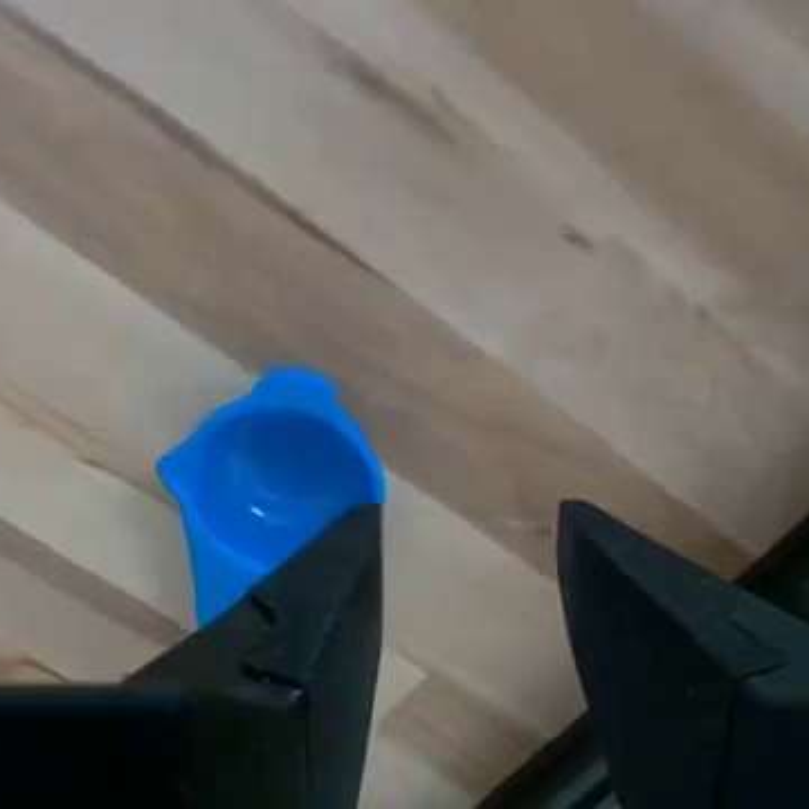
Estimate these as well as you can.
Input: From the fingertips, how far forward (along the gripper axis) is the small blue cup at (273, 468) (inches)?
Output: 3.2 inches.
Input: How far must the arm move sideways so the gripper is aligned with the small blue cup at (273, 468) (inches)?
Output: 1.9 inches left.
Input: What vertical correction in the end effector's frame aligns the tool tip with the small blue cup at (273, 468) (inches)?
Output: 1.1 inches down.
